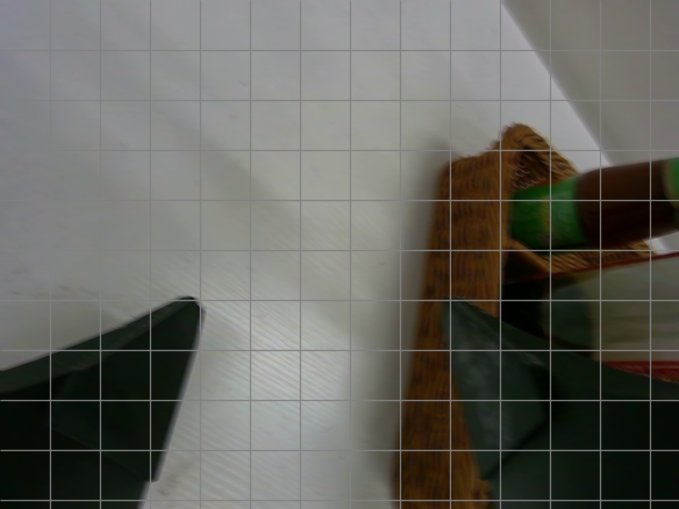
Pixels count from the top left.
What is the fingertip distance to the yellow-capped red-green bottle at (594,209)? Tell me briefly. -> Measured at the fingertips, my distance to the yellow-capped red-green bottle at (594,209) is 20.0 centimeters.
